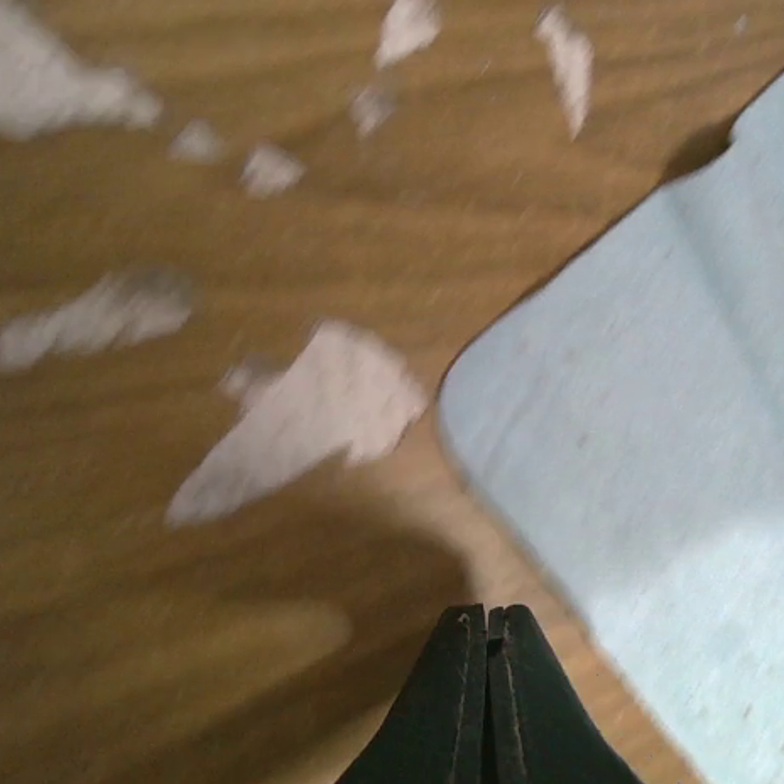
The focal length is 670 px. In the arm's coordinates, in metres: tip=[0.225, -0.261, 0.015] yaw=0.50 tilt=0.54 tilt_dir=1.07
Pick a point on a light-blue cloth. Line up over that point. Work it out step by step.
Light-blue cloth: pixel (644, 414)
Going straight down, the gripper lands at: (471, 630)
Offset right in the image ≈ 0.031 m
Offset up in the image ≈ 0.031 m
Image right, in the arm's axes = (cos(yaw), sin(yaw)) = (cos(0.50), sin(0.50)) = (0.878, 0.479)
Image up, in the arm's axes = (-sin(yaw), cos(yaw)) = (-0.479, 0.878)
Move = offset right * image right + offset up * image up = 0.031 * (0.878, 0.479) + 0.031 * (-0.479, 0.878) = (0.012, 0.042) m
Target = tip + move = (0.225, -0.261) + (0.012, 0.042) = (0.237, -0.219) m
Length of the move = sqrt(0.012^2 + 0.042^2) = 0.044 m
Lined up to begin with (within 0.02 m)? 0.044 >= 0.02, so no
